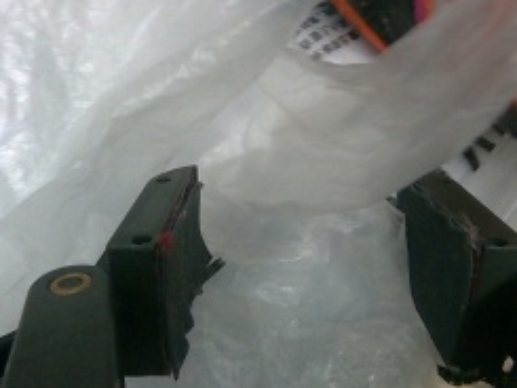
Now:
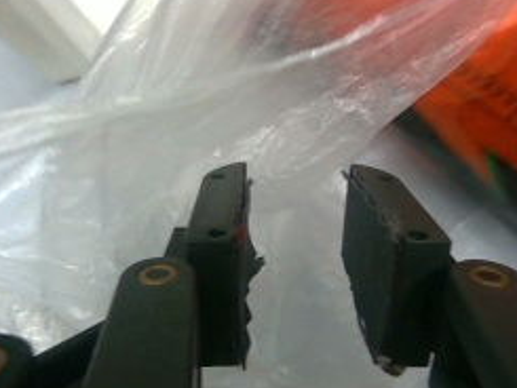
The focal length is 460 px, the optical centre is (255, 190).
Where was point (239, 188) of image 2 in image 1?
on the gripper
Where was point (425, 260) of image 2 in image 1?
on the gripper
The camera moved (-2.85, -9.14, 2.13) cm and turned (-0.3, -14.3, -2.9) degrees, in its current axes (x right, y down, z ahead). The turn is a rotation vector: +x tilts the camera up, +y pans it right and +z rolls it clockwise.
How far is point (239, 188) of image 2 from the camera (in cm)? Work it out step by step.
Match in image 1: it moves with the camera, so can't triangulate
Depth by eye ≈ 9.4 cm
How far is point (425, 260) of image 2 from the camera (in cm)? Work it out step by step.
Match in image 1: it moves with the camera, so can't triangulate
Depth by eye ≈ 7.5 cm
